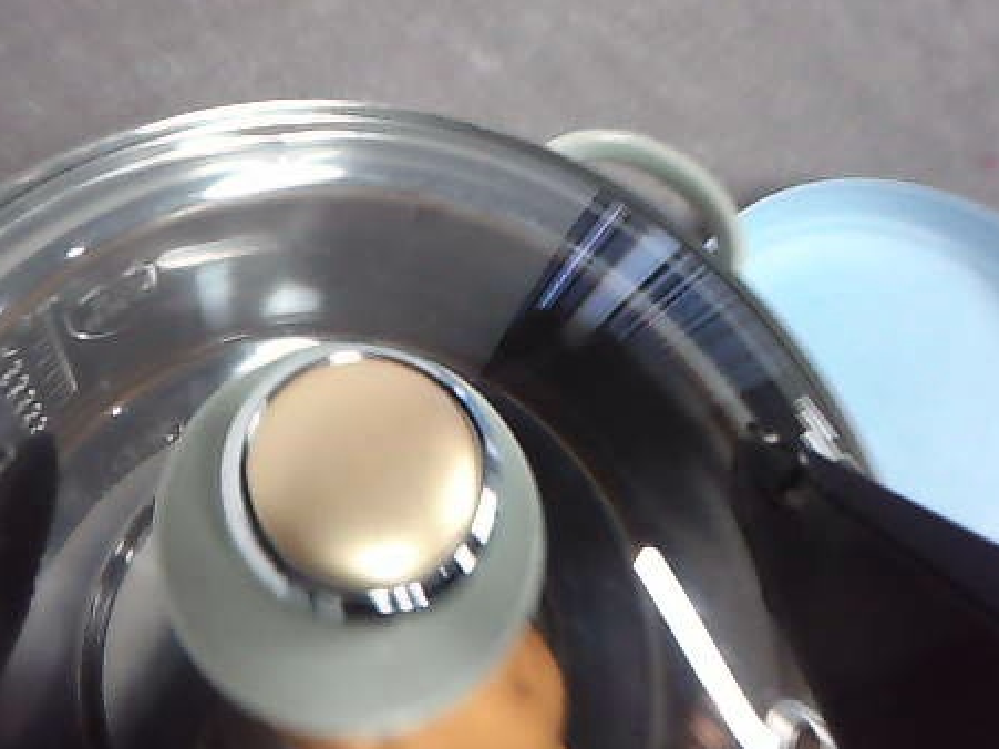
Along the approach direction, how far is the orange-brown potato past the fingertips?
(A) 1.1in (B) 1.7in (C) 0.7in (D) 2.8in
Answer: D
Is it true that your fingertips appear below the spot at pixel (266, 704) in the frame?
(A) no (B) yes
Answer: A
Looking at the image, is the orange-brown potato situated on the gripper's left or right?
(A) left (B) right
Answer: B
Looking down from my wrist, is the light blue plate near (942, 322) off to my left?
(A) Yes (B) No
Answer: B
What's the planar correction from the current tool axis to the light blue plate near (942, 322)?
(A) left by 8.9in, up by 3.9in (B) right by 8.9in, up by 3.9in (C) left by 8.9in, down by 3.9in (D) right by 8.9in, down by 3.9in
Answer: D
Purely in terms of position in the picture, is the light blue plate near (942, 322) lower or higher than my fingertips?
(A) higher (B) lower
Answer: A
